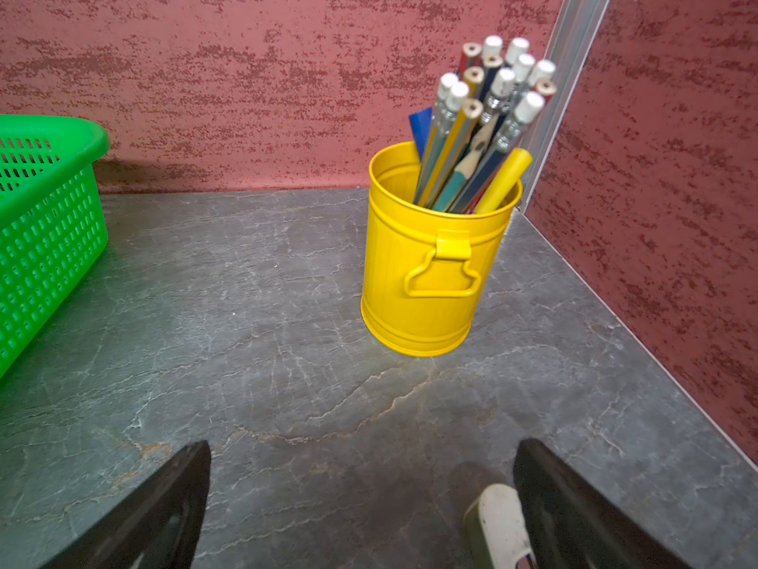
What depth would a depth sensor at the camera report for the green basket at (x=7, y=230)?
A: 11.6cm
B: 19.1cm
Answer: B
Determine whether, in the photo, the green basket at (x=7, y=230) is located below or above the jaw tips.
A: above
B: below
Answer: A
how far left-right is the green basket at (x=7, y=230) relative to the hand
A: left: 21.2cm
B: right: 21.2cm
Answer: A
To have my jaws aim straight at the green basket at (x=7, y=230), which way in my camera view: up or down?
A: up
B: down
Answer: A
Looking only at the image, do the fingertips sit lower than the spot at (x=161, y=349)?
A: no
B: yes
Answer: B
